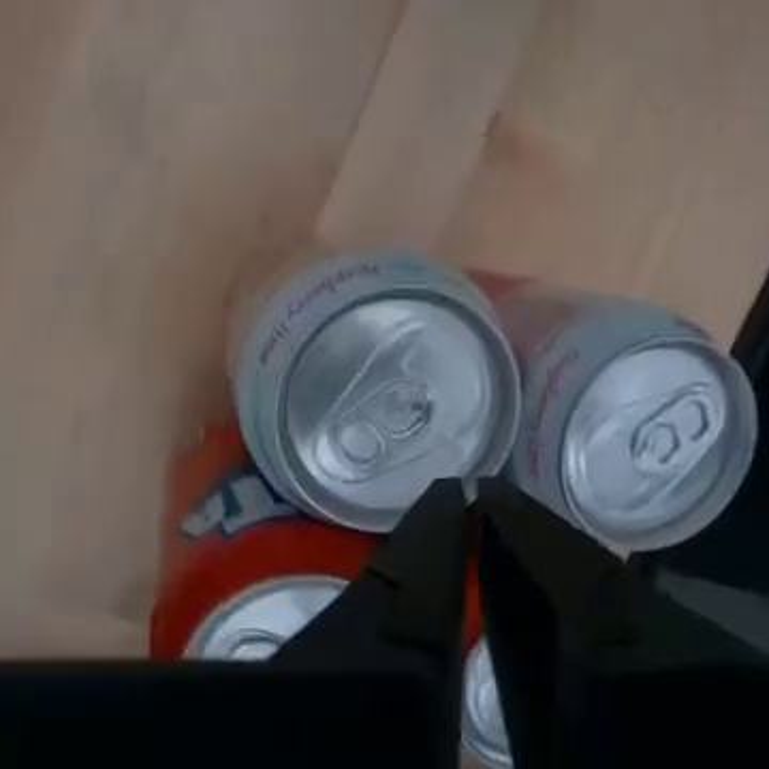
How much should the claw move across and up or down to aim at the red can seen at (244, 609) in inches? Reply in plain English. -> Approximately 1.7 inches to the left and 1.6 inches down.
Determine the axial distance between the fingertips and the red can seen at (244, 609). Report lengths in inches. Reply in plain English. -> It's 1.1 inches.
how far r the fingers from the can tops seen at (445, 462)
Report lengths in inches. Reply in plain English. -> I estimate 1.7 inches.
